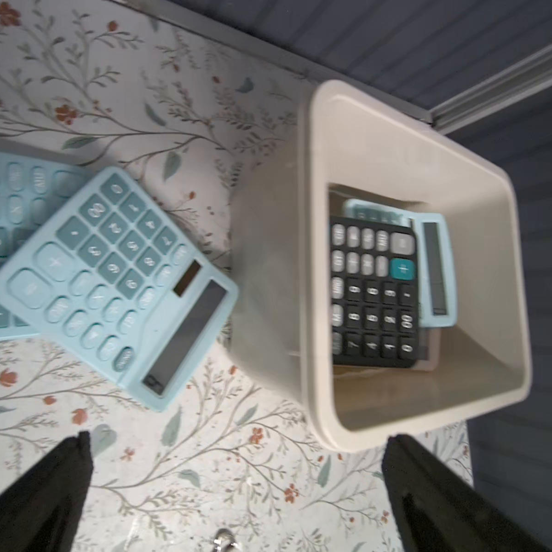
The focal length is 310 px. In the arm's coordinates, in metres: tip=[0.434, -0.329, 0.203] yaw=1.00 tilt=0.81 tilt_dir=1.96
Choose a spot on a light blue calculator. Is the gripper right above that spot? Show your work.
Light blue calculator: at (109, 282)
Where the gripper would land: (123, 382)
Error right in the image ~ -0.014 m
Error up in the image ~ 0.067 m
Image right, in the arm's axes = (cos(yaw), sin(yaw)) = (cos(1.00), sin(1.00)) = (0.540, 0.841)
Image up, in the arm's axes = (-sin(yaw), cos(yaw)) = (-0.841, 0.540)
Move = error right * image right + error up * image up = -0.014 * (0.540, 0.841) + 0.067 * (-0.841, 0.540) = (-0.064, 0.024) m
Target = tip + move = (0.434, -0.329) + (-0.064, 0.024) = (0.370, -0.305) m
Length of the move = sqrt((-0.064)**2 + 0.024**2) = 0.068 m
Lined up (within 0.02 m)? 0.068 >= 0.02, so no
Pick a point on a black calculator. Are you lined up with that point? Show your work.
Black calculator: at (373, 263)
Where the gripper would land: (123, 382)
Error right in the image ~ 0.184 m
Error up in the image ~ 0.087 m
Image right, in the arm's axes = (cos(yaw), sin(yaw)) = (cos(1.00), sin(1.00)) = (0.540, 0.841)
Image up, in the arm's axes = (-sin(yaw), cos(yaw)) = (-0.841, 0.540)
Move = error right * image right + error up * image up = 0.184 * (0.540, 0.841) + 0.087 * (-0.841, 0.540) = (0.026, 0.202) m
Target = tip + move = (0.434, -0.329) + (0.026, 0.202) = (0.460, -0.127) m
Length of the move = sqrt(0.026**2 + 0.202**2) = 0.204 m
Lined up (within 0.02 m)? 0.204 >= 0.02, so no
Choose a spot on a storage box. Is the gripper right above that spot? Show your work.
Storage box: at (358, 146)
Where the gripper would land: (123, 382)
Error right in the image ~ 0.156 m
Error up in the image ~ 0.173 m
Image right, in the arm's axes = (cos(yaw), sin(yaw)) = (cos(1.00), sin(1.00)) = (0.540, 0.841)
Image up, in the arm's axes = (-sin(yaw), cos(yaw)) = (-0.841, 0.540)
Move = error right * image right + error up * image up = 0.156 * (0.540, 0.841) + 0.173 * (-0.841, 0.540) = (-0.061, 0.225) m
Target = tip + move = (0.434, -0.329) + (-0.061, 0.225) = (0.373, -0.104) m
Length of the move = sqrt((-0.061)**2 + 0.225**2) = 0.233 m
Lined up (within 0.02 m)? 0.233 >= 0.02, so no
